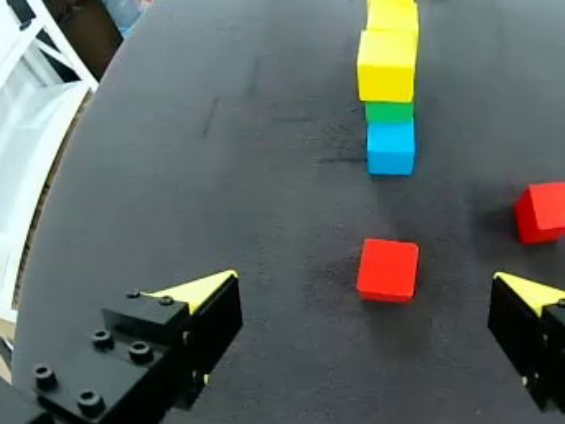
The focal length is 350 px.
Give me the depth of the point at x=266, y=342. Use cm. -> The camera sees the point at x=266, y=342 at a depth of 20.9 cm.
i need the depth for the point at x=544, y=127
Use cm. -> In this image, the depth of the point at x=544, y=127 is roughly 21.0 cm.
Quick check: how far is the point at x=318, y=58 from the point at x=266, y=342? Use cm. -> The Euclidean distance from the point at x=318, y=58 to the point at x=266, y=342 measures 23.9 cm.
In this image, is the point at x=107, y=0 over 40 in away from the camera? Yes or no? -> yes
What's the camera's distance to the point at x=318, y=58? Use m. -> Seen from the camera, the point at x=318, y=58 lies at a depth of 0.292 m.
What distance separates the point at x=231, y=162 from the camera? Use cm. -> The z-distance from the camera to the point at x=231, y=162 is 26.8 cm.
